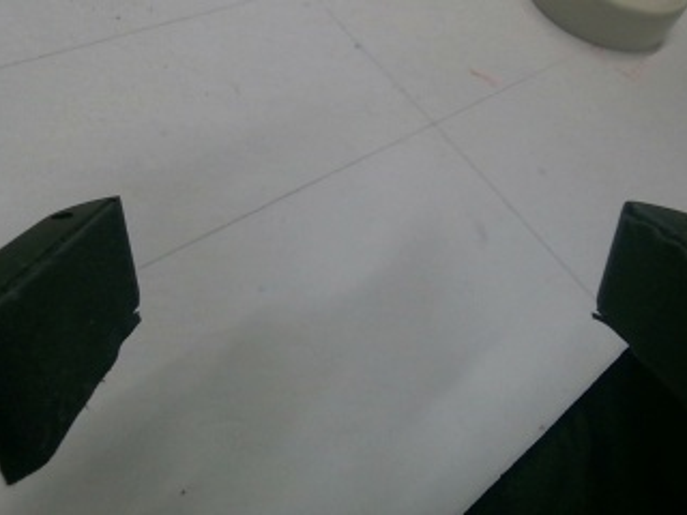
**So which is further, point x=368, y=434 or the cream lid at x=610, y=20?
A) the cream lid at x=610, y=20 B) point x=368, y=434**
A) the cream lid at x=610, y=20

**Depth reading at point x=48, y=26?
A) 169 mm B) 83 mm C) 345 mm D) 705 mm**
A) 169 mm

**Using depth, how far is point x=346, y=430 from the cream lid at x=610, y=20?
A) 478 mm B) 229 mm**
B) 229 mm

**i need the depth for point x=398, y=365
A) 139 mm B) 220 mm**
A) 139 mm

